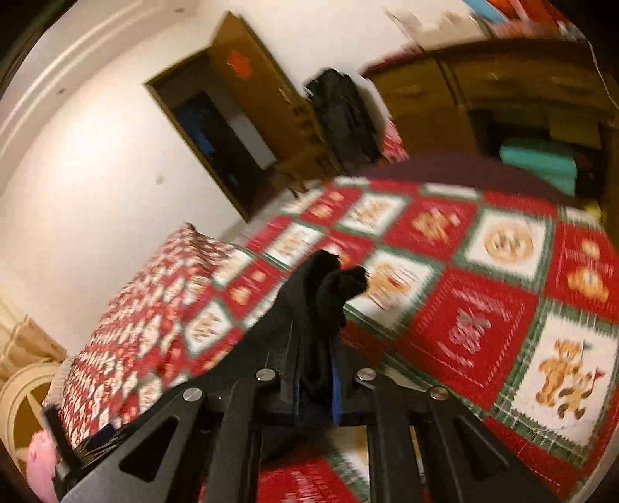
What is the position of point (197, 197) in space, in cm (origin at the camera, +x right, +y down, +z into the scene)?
(-120.9, -72.4, 222.6)

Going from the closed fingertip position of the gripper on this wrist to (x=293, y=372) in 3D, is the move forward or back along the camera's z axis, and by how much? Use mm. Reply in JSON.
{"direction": "back", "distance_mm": 49}

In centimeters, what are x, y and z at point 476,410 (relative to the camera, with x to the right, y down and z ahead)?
(10.9, 9.6, 10.8)

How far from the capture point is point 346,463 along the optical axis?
125mm

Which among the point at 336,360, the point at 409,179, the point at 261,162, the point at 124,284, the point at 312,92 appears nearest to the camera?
the point at 336,360

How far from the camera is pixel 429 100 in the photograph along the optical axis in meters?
0.573

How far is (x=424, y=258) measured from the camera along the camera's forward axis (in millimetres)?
230

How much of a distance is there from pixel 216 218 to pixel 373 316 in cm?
251.7

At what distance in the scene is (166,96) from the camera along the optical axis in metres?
2.465

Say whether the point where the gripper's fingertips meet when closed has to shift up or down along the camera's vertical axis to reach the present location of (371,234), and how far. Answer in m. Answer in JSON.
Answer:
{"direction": "up", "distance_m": 0.079}

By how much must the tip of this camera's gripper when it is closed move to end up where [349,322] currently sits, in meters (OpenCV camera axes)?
(0.036, 0.019, 0.099)

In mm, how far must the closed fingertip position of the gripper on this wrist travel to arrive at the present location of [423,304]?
119

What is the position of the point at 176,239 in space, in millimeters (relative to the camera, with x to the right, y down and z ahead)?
(-720, -141, 1115)

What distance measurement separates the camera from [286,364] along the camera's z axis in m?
0.084

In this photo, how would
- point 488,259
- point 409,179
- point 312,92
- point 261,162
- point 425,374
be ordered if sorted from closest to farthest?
point 425,374
point 488,259
point 409,179
point 312,92
point 261,162

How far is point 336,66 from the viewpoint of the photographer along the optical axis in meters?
1.203

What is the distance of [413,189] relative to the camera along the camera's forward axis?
32.2 centimetres

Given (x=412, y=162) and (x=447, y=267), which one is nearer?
(x=447, y=267)

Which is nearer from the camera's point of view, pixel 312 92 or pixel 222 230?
pixel 312 92

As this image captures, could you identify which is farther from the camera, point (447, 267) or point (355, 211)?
point (355, 211)

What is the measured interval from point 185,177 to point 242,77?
3.997 feet

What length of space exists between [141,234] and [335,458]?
2.558 meters

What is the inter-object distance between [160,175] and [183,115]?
1.789 metres

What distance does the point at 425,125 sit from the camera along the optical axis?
0.669m

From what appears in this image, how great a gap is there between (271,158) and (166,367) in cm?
438.7

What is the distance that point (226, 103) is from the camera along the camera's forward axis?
3.267 metres

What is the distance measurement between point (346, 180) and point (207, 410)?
1.516 feet
